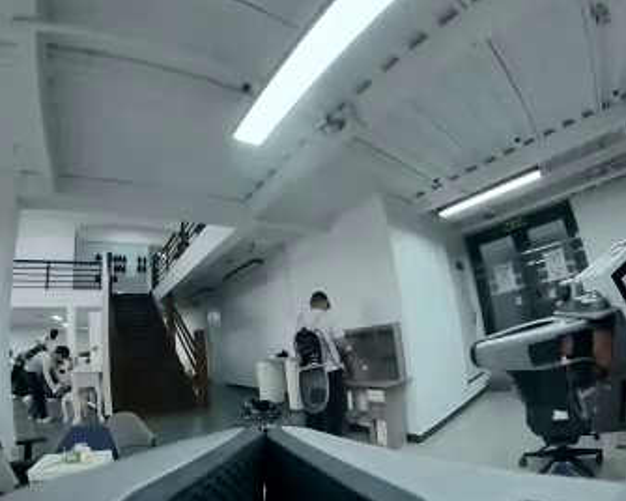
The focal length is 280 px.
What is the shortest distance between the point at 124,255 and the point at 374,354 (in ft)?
14.97

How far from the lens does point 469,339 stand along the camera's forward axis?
4.02m

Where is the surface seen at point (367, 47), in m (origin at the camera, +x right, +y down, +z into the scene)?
(0.365, -1.234, 1.594)

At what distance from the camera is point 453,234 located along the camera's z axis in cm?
456.8

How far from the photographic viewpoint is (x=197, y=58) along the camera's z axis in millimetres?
1370

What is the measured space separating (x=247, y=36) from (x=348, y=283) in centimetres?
277.1

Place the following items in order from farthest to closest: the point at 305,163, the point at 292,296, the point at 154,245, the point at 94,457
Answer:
the point at 154,245 > the point at 292,296 > the point at 305,163 > the point at 94,457

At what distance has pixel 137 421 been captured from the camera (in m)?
1.61

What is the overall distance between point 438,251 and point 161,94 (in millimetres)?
3705

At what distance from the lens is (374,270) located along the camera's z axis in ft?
10.77

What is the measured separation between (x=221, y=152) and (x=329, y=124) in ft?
3.38

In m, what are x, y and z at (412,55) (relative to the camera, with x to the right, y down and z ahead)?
(0.650, -1.223, 1.634)

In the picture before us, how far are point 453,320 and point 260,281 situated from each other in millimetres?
3052

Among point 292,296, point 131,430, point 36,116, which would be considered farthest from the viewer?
point 292,296

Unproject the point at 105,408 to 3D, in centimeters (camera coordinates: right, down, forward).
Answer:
(-270.0, 206.6, 270.8)

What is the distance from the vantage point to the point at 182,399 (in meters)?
3.89

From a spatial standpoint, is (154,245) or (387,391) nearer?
(387,391)

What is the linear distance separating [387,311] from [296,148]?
193.8 centimetres

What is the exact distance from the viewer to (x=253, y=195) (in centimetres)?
302.1

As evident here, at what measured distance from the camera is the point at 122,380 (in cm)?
340.9

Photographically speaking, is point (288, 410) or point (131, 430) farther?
point (288, 410)

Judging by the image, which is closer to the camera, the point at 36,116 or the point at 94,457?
the point at 94,457

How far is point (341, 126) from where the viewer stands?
171.8 centimetres
